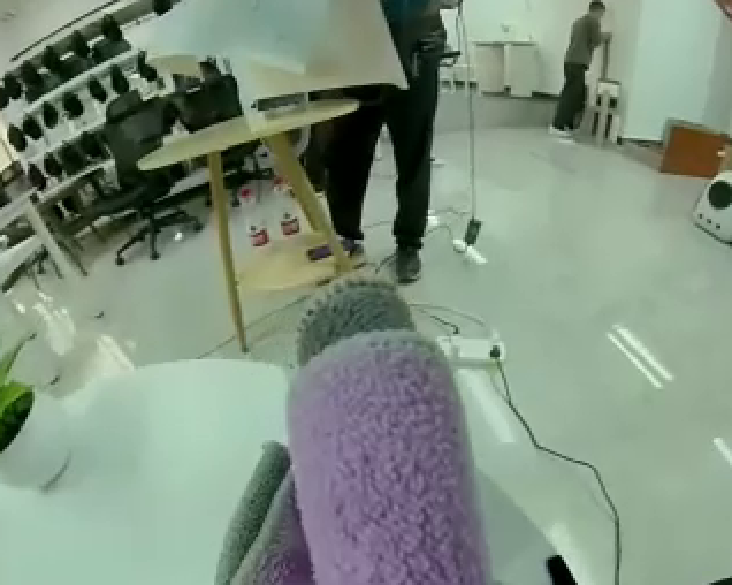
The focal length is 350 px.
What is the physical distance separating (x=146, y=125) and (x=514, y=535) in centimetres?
302.3

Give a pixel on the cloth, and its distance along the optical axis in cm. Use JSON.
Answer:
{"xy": [387, 530], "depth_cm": 4.9}

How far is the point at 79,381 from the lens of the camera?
1358 mm

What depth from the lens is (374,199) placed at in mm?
2355

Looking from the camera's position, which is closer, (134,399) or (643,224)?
(134,399)

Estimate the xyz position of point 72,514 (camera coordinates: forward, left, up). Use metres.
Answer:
(0.134, 0.168, -0.108)

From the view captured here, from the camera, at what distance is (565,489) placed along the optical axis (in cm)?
69.5

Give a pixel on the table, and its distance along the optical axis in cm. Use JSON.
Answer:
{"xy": [81, 530], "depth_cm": 12.5}

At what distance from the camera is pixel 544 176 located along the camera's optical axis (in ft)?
8.150

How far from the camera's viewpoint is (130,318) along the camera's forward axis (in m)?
1.700

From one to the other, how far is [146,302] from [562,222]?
232.8cm

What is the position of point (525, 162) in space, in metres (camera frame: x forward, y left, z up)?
(2.758, -1.259, 1.113)

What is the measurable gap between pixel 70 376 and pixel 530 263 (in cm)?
223.7

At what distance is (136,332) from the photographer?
1572 mm

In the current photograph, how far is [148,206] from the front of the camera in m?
2.332

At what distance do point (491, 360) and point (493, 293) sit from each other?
397 millimetres

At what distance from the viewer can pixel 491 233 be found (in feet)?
5.876

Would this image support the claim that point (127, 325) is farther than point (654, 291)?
Yes

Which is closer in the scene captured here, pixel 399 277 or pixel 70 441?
pixel 70 441
